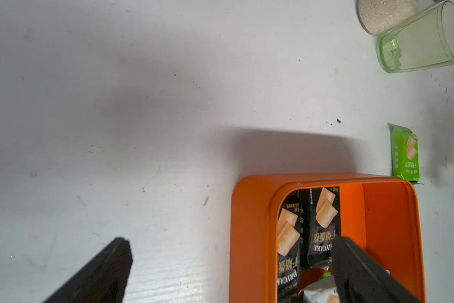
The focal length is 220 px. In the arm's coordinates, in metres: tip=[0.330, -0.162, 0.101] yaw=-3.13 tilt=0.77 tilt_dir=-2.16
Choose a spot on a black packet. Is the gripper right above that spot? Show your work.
Black packet: pixel (320, 211)
Spot straight below the gripper: (179, 205)
Gap right in the image ≈ 0.120 m
Gap up in the image ≈ -0.011 m
Image right, in the arm's axes = (cos(yaw), sin(yaw)) = (cos(-3.13), sin(-3.13)) = (-1.000, -0.012)
Image up, in the arm's axes = (-sin(yaw), cos(yaw)) = (0.012, -1.000)
Move = gap right × image right + gap up × image up = 0.120 × (-1.000, -0.012) + (-0.011) × (0.012, -1.000) = (-0.120, 0.010) m
Goal = tip + move = (0.330, -0.162) + (-0.120, 0.010) = (0.210, -0.152) m
Length of the move = √((-0.120)² + 0.010²) = 0.120 m
Lined up (within 0.02 m)? 0.120 ≥ 0.02, so no
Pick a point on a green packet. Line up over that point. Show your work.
Green packet: pixel (404, 145)
Spot straight below the gripper: (179, 205)
Gap right in the image ≈ 0.312 m
Gap up in the image ≈ 0.048 m
Image right, in the arm's axes = (cos(yaw), sin(yaw)) = (cos(-3.13), sin(-3.13)) = (-1.000, -0.012)
Image up, in the arm's axes = (-sin(yaw), cos(yaw)) = (0.012, -1.000)
Move = gap right × image right + gap up × image up = 0.312 × (-1.000, -0.012) + 0.048 × (0.012, -1.000) = (-0.311, -0.052) m
Goal = tip + move = (0.330, -0.162) + (-0.311, -0.052) = (0.019, -0.214) m
Length of the move = √((-0.311)² + (-0.052)²) = 0.315 m
Lined up before moving (within 0.02 m)? 0.315 ≥ 0.02, so no
